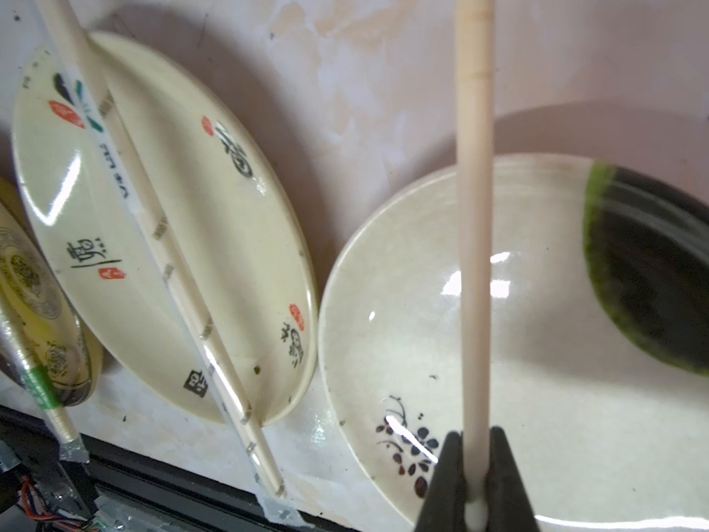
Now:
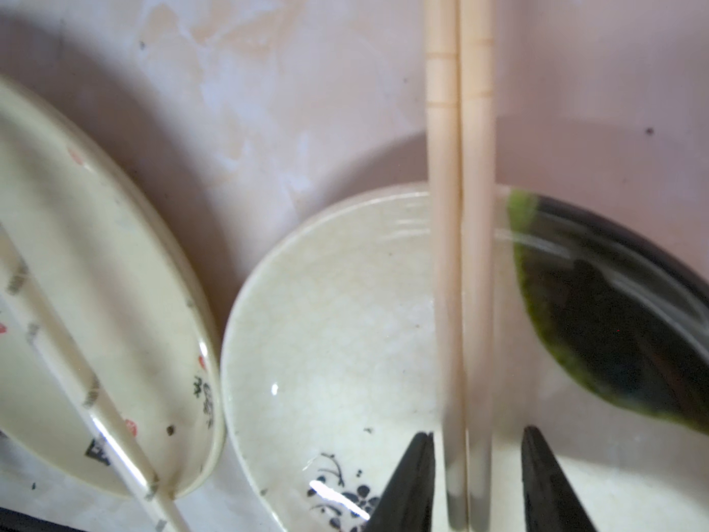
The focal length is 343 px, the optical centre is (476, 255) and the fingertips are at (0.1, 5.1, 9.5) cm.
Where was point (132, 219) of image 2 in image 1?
[256, 180]
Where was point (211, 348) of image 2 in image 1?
[313, 292]
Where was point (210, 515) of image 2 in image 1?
[278, 451]
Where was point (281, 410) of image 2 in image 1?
[362, 353]
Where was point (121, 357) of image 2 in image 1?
[224, 303]
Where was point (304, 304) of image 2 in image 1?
[393, 259]
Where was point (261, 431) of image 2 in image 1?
[344, 369]
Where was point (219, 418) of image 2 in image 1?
[312, 353]
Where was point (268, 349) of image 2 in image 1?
[358, 297]
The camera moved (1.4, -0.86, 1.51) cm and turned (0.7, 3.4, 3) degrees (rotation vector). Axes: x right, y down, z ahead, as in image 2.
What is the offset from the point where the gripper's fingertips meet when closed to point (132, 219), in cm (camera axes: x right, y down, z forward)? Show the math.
In image 1: (256, 180)
Lens distortion: small
Corrected for the turn = (256, 180) rotated by (-0.7, -3.4, -3) degrees = (223, 194)
Parallax in x = 223 - 132 = 91 px
Pixels from centre = 223 - 476 = -253 px
Depth = (focal length * move right - pixels from centre * move ahead) / parallax = (343 * 1.4 - (-253) * 1.51) / 91 = (480.2 - (-382.03)) / 91 = 862.23 / 91 = 9.5 cm
Right of the camera = (x - centre x) * depth / focal length = (132 - 476) * 9.5 / 343 = -9.5 cm
Down from the camera = (y - centre y) * depth / focal length = (219 - 255) * 9.5 / 343 = -1.0 cm
Offset = (right, down, depth) - fingertips = (-9.5, -1.0, 9.5) - (0.1, 5.1, 9.5) = (-9.6, -6.1, 0.0) cm
Is that point where the fingertips would close? no
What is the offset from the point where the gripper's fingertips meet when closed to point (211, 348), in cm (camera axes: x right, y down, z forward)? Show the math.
In image 1: (313, 292)
Lens distortion: small
Corrected for the turn = (313, 292) rotated by (-0.7, -3.4, -3) degrees = (289, 307)
Parallax in x = 289 - 211 = 78 px
Pixels from centre = 289 - 476 = -187 px
Depth = (focal length * move right - pixels from centre * move ahead) / parallax = (343 * 1.4 - (-187) * 1.51) / 78 = (480.2 - (-282.37)) / 78 = 762.57 / 78 = 9.8 cm
Right of the camera ~ -7.6 cm
Down from the camera ~ 2.5 cm
Offset = (right, down, depth) - fingertips = (-7.6, 2.5, 9.8) - (0.1, 5.1, 9.5) = (-7.7, -2.6, 0.3) cm
Is that point where the fingertips would close? no
